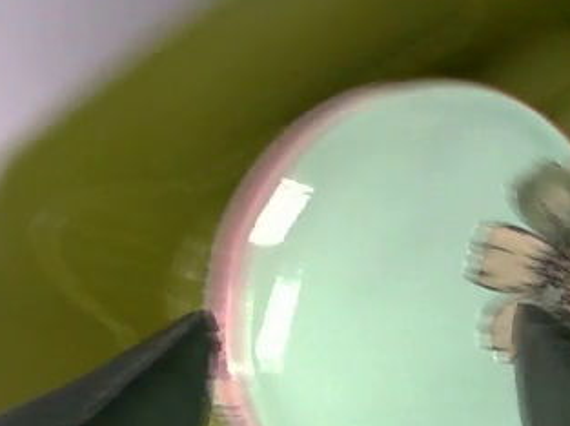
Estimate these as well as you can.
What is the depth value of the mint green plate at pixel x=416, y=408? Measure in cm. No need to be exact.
30cm

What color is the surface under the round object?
The surface is olive green.

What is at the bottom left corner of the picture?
It is a dark gripper finger.

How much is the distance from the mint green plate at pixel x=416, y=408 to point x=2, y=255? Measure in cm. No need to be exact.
25cm

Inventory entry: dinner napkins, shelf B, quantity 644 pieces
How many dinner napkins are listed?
644 pieces

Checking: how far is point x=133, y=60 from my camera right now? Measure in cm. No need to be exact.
36cm

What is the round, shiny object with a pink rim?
a plate

